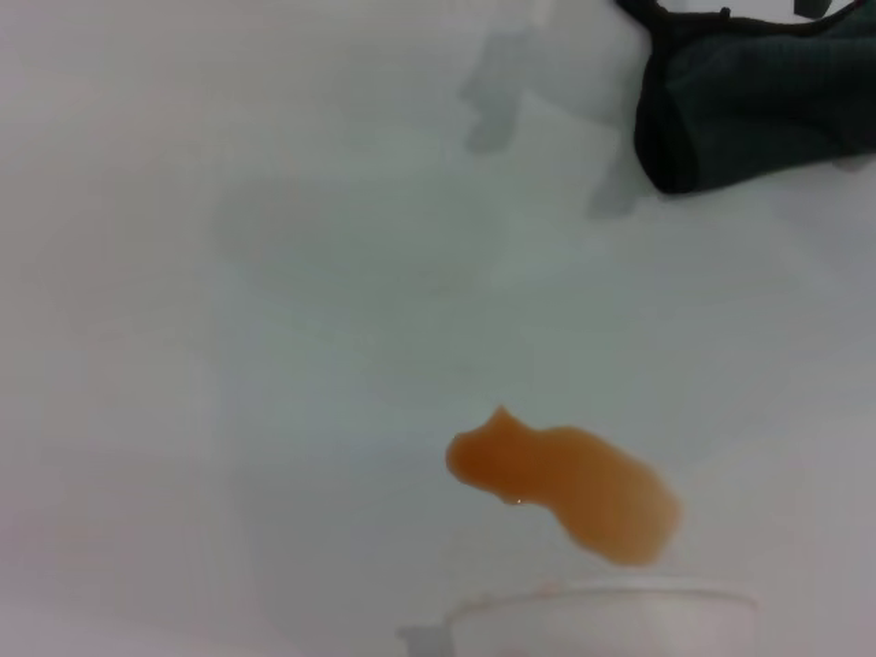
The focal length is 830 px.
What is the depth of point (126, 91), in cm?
34.8
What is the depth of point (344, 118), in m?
0.346
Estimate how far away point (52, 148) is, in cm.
33.0
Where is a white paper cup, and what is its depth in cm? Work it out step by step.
Pixel: (634, 616)
Edges: (451, 617), (756, 617)
Apparent size = 756 - 451 = 305 px
Real size ≈ 8.9 cm
Distance = focal length × real size / apparent size = 830 × 8.9 / 305 = 24.2 cm
